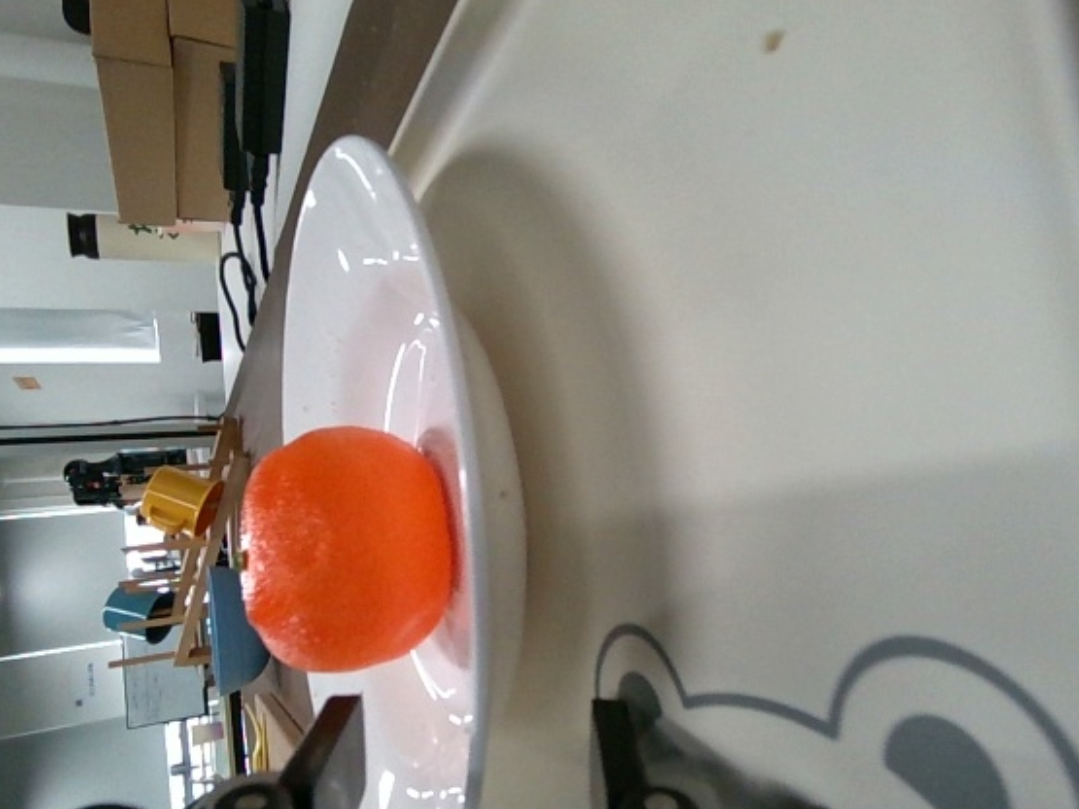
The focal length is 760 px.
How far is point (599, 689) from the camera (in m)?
0.160
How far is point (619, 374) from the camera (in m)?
0.147
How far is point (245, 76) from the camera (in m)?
0.521
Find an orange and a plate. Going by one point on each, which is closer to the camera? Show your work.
Orange: at (347, 580), depth ≈ 19.3 cm
Plate: at (382, 354), depth ≈ 26.5 cm
Comparison: 19.3 < 26.5
Answer: orange
